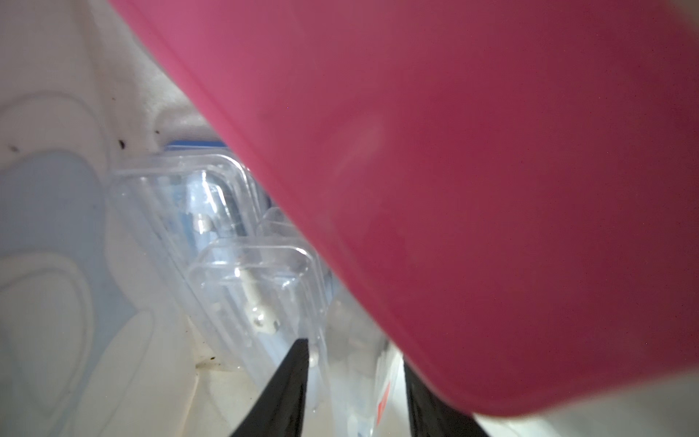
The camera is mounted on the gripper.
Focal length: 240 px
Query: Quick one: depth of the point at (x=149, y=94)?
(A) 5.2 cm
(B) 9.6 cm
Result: (B) 9.6 cm
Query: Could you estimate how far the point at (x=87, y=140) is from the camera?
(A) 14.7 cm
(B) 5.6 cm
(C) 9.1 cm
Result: (C) 9.1 cm
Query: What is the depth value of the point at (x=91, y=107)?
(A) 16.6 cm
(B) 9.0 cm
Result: (B) 9.0 cm
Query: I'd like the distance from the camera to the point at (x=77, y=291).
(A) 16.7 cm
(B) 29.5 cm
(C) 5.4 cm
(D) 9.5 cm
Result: (D) 9.5 cm
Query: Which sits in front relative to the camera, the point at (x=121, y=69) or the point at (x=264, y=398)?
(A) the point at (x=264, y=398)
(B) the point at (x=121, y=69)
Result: (A) the point at (x=264, y=398)
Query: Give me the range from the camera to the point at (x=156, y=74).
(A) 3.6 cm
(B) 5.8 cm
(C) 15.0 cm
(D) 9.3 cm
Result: (D) 9.3 cm
